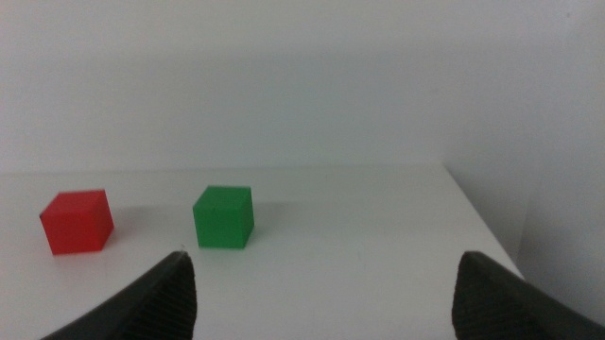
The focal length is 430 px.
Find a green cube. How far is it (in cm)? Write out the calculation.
Position in the image: (224, 216)
Edges: (223, 186), (223, 248)
Apparent span = 248 - 186 = 62 px
Physical span ≈ 7.0 cm
Depth = focal length × physical span / apparent span = 430 × 7.0 / 62 = 48.5 cm
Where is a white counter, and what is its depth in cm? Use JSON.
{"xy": [359, 237], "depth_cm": 47.3}
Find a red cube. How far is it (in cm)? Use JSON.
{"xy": [77, 222], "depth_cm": 45.0}
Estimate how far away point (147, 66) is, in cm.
57.9
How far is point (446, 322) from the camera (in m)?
0.354
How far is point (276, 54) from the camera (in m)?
0.582
